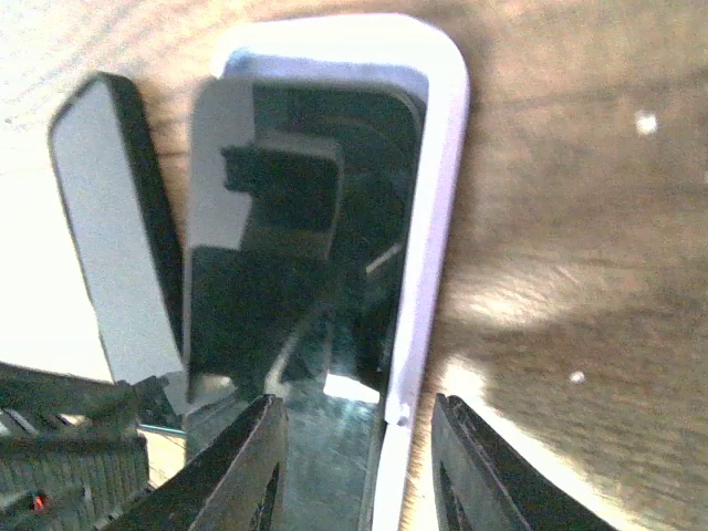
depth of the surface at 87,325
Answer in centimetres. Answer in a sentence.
The surface at 87,325 sits about 25.5 cm away.
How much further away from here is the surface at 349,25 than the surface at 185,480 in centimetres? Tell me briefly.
Roughly 3.9 cm farther from the camera.
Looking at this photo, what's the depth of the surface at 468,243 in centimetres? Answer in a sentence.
It's roughly 9.7 cm from the lens.
